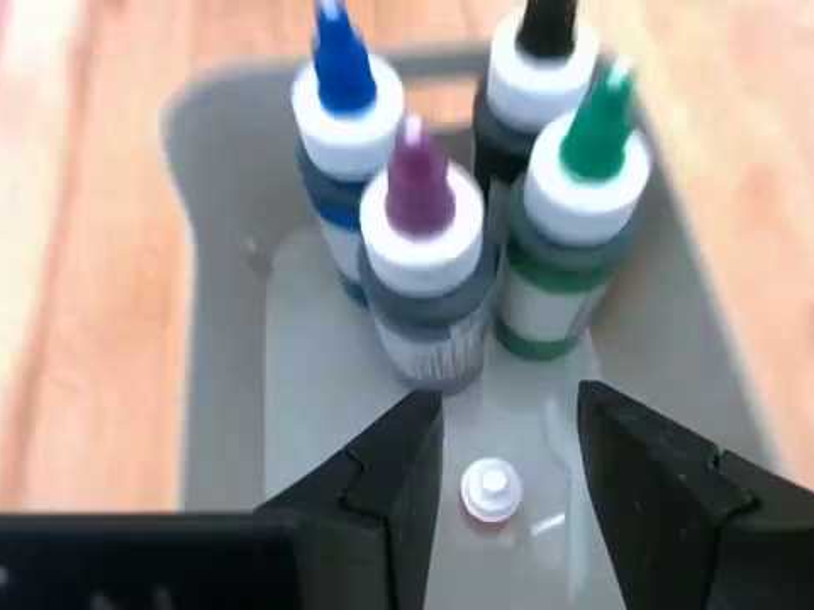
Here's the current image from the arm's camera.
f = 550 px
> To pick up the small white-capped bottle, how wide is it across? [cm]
2.0cm
